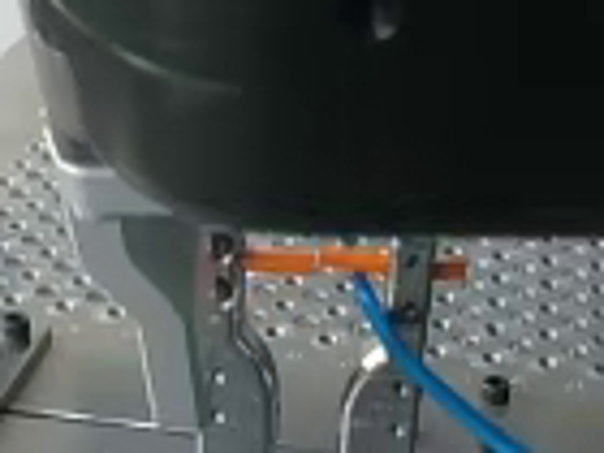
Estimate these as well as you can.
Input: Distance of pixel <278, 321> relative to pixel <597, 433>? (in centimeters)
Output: About 12.7 centimeters
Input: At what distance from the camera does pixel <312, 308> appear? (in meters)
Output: About 0.495 meters
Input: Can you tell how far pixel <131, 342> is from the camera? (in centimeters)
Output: About 46.8 centimeters
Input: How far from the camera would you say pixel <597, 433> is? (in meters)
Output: About 0.426 meters
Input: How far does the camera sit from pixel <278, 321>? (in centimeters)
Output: About 48.6 centimeters
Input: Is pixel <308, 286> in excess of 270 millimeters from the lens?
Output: Yep
